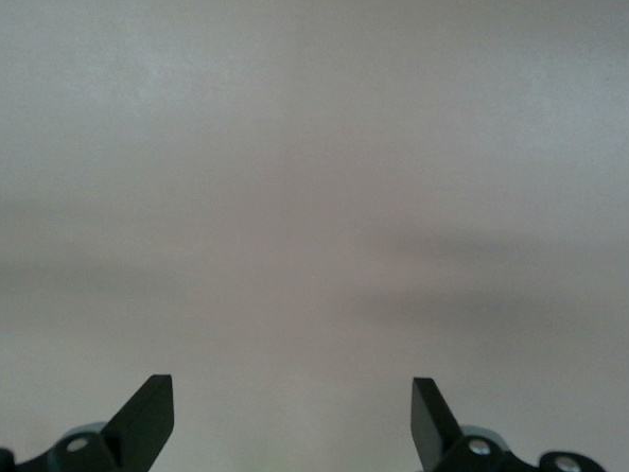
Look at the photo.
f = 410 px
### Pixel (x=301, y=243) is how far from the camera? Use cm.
54.1

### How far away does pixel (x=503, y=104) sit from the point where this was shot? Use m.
0.497

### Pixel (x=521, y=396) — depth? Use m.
0.586

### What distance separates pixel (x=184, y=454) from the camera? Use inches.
24.4

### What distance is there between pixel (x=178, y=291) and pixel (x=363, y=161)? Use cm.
30.0

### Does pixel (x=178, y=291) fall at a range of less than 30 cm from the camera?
nope

